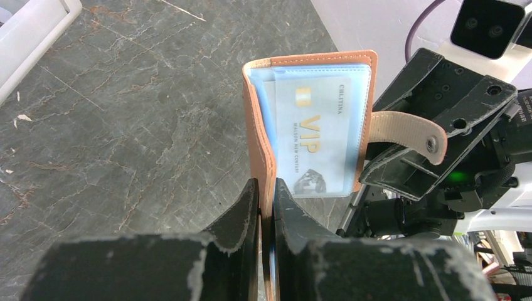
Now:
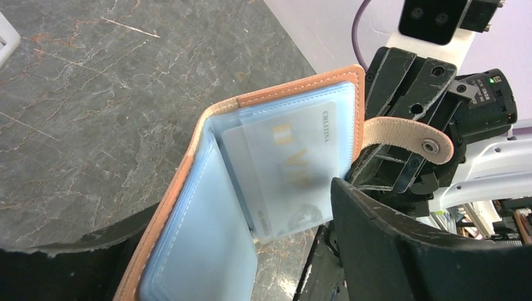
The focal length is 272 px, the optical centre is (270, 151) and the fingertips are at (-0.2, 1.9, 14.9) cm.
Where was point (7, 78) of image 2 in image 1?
[65, 45]
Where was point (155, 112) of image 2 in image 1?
[194, 94]
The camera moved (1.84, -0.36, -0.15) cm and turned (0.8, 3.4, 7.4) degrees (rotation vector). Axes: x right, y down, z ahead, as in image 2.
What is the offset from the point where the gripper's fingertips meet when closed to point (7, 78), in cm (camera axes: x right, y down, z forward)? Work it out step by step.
Match in image 1: (65, 45)
Lens distortion: small
Without the rotation = (65, 45) rotated by (-0.8, -3.4, -7.4) degrees = (27, 74)
Disparity in x = 27 − 7 = 20 px
Pixels from centre = 27 − 270 = -243 px
Depth = (focal length × move right − pixels from centre × move ahead) ÷ disparity = (272 × 1.84 − (-243) × (-0.15)) ÷ 20 = (500.48 − 36.45) ÷ 20 = 464.03 ÷ 20 = 23.2 cm
Right of the camera ≈ -22.6 cm
Down from the camera ≈ -6.3 cm
Offset = (right, down, depth) − fingertips = (-22.6, -6.3, 23.2) − (-0.2, 1.9, 14.9) = (-22.4, -8.2, 8.3) cm
Between the fingers? no
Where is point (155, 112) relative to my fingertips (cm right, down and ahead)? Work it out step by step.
Match in image 1: (194, 94)
Lens distortion: small
Without the rotation = (194, 94) rotated by (-0.8, -3.4, -7.4) degrees = (170, 108)
Disparity in x = 170 − 155 = 15 px
Pixels from centre = 170 − 270 = -100 px
Depth = (focal length × move right − pixels from centre × move ahead) ÷ disparity = (272 × 1.84 − (-100) × (-0.15)) ÷ 15 = (500.48 − 15) ÷ 15 = 485.48 ÷ 15 = 32.4 cm
Right of the camera = (x − centre x) × depth ÷ focal length = (155 − 270) × 32.4 ÷ 272 = -13.7 cm
Down from the camera = (y − centre y) × depth ÷ focal length = (112 − 151) × 32.4 ÷ 272 = -4.6 cm
Offset = (right, down, depth) − fingertips = (-13.7, -4.6, 32.4) − (-0.2, 1.9, 14.9) = (-13.5, -6.5, 17.5) cm
Between the fingers? no
